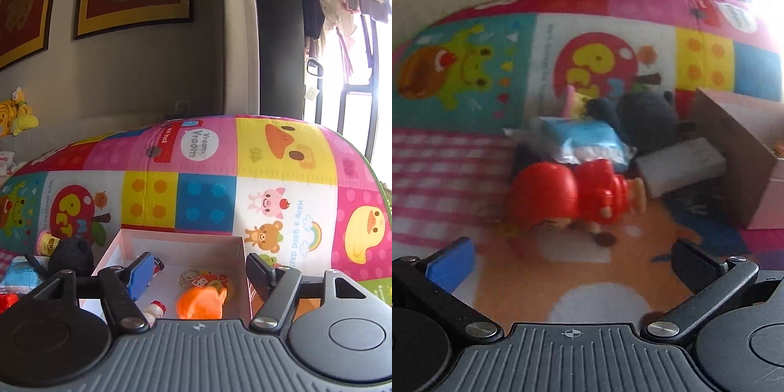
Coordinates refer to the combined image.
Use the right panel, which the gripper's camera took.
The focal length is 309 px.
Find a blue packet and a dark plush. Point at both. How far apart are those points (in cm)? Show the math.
Blue packet: at (583, 136), depth ~ 24.7 cm
Dark plush: at (649, 115), depth ~ 29.5 cm
Gap in the image plane ~ 7.2 cm
Depth gap = 29.5 - 24.7 = 4.8 cm
Distance = sqrt(gap in the image plane**2 + depth gap**2) = sqrt(7.2**2 + 4.8**2) = 8.7 cm
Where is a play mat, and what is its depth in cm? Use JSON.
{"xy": [406, 173], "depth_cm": 27.8}
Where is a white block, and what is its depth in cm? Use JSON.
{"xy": [682, 164], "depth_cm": 26.7}
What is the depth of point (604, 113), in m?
0.278
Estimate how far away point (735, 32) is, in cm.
40.9
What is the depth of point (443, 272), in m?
0.102
